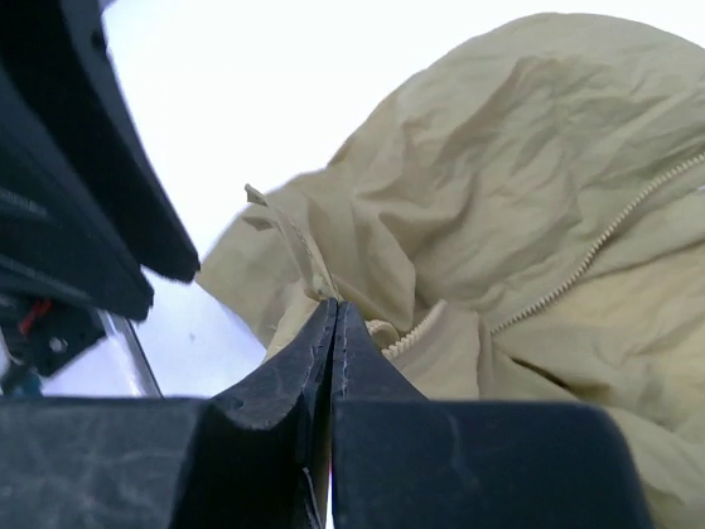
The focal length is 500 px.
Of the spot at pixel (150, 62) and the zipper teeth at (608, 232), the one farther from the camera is the spot at pixel (150, 62).
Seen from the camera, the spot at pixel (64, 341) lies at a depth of 43.7 cm.
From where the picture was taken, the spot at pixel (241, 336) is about 39.1 cm away.
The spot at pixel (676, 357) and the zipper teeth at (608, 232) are 8.3 cm apart.
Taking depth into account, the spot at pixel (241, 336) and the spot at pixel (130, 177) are 25.3 cm apart.
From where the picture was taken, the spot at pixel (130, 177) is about 15.4 cm away.
